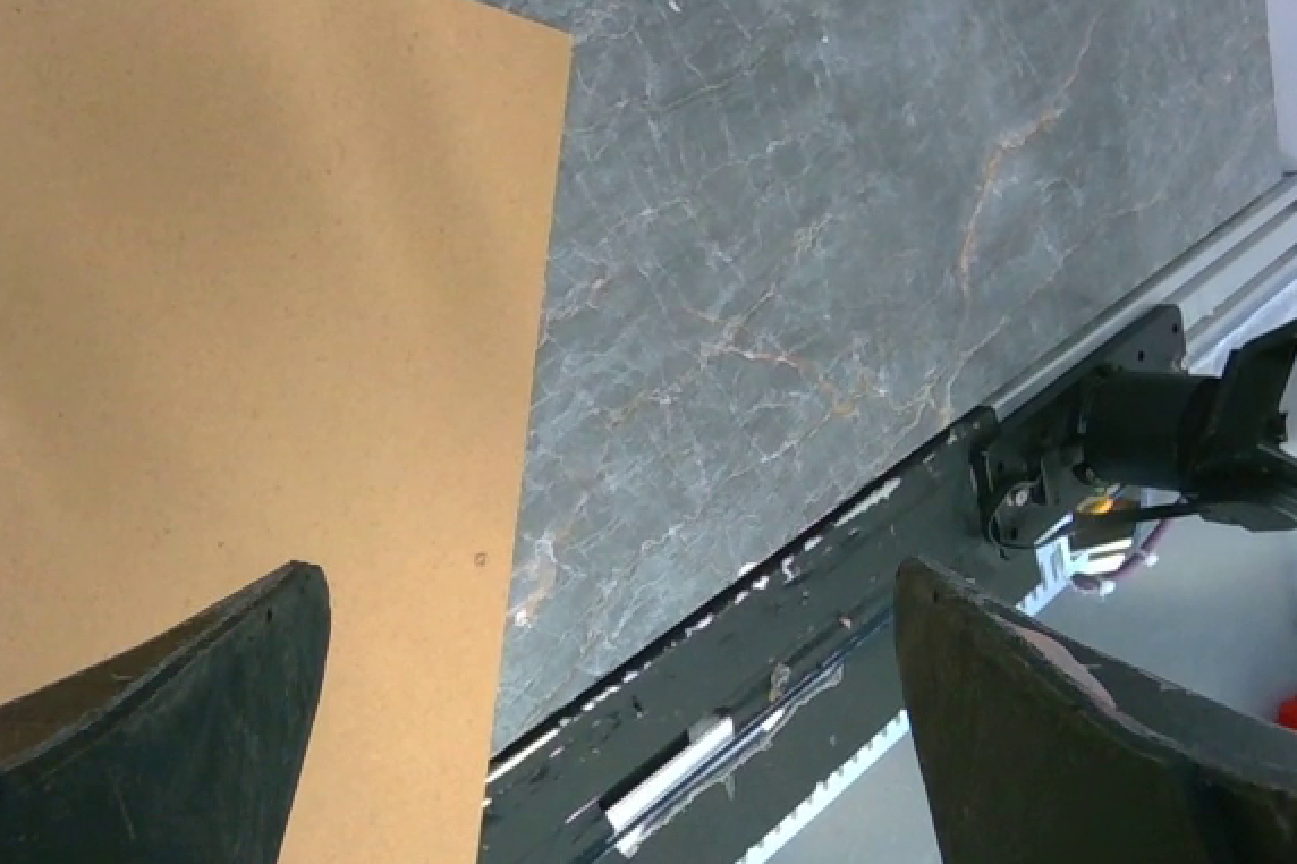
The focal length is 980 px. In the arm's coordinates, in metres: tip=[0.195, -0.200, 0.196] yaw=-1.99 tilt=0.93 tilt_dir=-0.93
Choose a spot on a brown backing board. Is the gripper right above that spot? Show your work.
Brown backing board: at (98, 168)
Spot straight below the gripper: (283, 461)
Gap right in the picture ≈ -0.047 m
Gap up in the picture ≈ 0.083 m
Picture right, in the arm's axes = (cos(yaw), sin(yaw)) = (cos(-1.99), sin(-1.99)) = (-0.407, -0.913)
Picture up, in the arm's axes = (-sin(yaw), cos(yaw)) = (0.913, -0.407)
Move = gap right × picture right + gap up × picture up = -0.047 × (-0.407, -0.913) + 0.083 × (0.913, -0.407) = (0.095, 0.009) m
Target = tip + move = (0.195, -0.200) + (0.095, 0.009) = (0.290, -0.191) m
Length of the move = √(0.095² + 0.009²) = 0.095 m
Lined up (within 0.02 m)? 0.095 ≥ 0.02, so no
